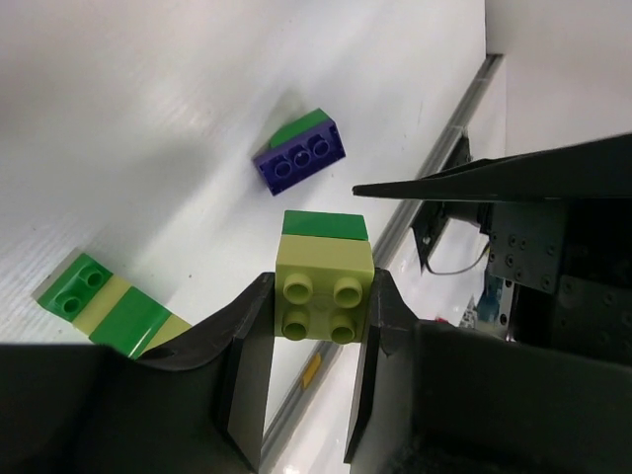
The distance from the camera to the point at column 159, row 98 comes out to 21.1 centimeters.
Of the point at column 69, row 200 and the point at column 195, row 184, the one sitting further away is the point at column 195, row 184.
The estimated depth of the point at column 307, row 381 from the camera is 42.7 centimeters.
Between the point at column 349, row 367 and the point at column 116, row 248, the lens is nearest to the point at column 116, row 248.
